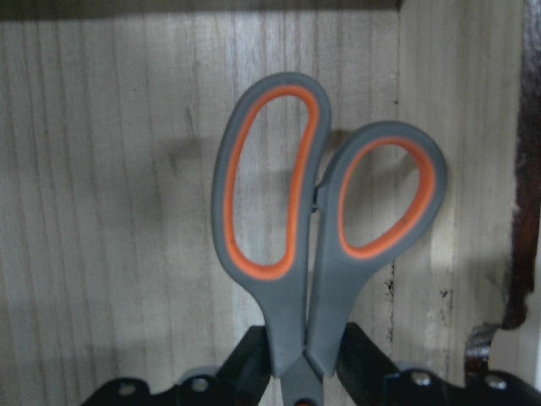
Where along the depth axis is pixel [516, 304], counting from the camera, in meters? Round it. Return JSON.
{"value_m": 0.12}
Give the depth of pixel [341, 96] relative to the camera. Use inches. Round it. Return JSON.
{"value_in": 7}
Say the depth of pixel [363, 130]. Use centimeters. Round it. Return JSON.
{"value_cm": 13}
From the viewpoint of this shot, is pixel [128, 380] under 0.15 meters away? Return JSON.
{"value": true}
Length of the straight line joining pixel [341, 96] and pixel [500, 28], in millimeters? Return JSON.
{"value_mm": 70}
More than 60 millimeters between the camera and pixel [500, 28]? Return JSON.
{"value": true}
